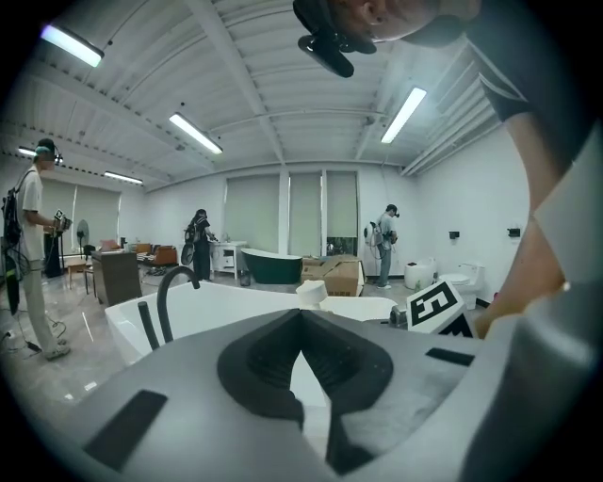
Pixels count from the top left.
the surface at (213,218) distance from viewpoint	3.65 m
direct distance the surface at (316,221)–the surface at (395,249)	2.07 m
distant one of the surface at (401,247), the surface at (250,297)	the surface at (401,247)
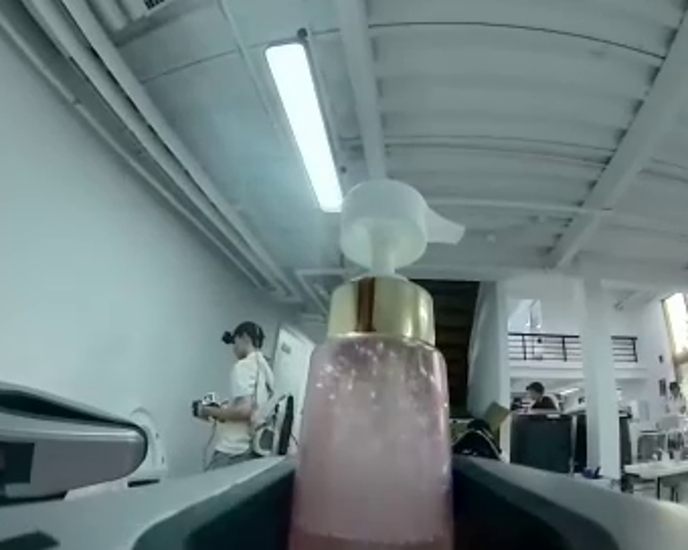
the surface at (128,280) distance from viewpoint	2.01 m
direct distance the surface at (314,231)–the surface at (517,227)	1.97 m
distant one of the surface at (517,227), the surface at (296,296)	the surface at (296,296)
